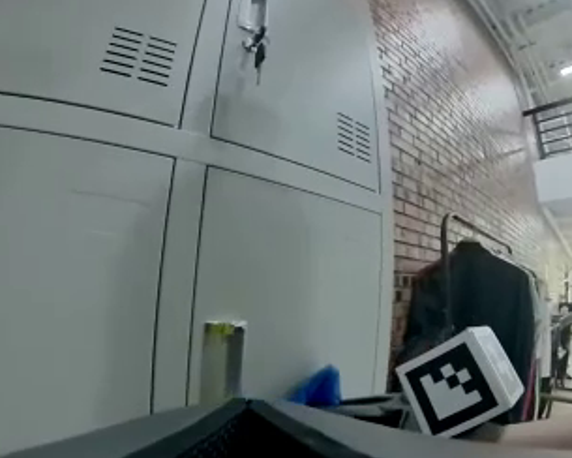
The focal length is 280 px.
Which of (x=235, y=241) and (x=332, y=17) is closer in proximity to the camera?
(x=235, y=241)

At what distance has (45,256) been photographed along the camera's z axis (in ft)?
0.57

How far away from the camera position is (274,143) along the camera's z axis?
31.7 cm

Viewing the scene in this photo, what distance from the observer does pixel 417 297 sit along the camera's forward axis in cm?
110.6

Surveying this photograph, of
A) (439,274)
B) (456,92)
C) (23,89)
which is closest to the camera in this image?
(23,89)

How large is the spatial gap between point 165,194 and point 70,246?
0.305 feet

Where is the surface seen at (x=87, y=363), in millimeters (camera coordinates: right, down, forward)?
(-156, 106, 177)

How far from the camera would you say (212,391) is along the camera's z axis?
0.23m

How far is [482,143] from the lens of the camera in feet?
6.71

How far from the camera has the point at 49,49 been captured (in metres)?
0.19

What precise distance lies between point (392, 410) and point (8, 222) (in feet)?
1.11

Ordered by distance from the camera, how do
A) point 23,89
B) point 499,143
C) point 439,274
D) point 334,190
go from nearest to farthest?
point 23,89 → point 334,190 → point 439,274 → point 499,143

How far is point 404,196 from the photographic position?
1215mm

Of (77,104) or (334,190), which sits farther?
(334,190)

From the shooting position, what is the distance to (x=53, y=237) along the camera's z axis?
17.8 cm

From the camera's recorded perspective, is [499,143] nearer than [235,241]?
No

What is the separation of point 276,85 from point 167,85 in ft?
0.45

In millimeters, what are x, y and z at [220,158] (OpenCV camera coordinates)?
(-64, -71, 275)

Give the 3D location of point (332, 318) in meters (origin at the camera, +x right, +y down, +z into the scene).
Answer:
(0.057, 0.106, 0.328)

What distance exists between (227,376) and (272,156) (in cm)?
23.4

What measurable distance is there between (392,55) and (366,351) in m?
1.59

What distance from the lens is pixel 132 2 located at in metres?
0.24

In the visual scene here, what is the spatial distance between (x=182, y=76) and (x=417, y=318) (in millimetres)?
1140
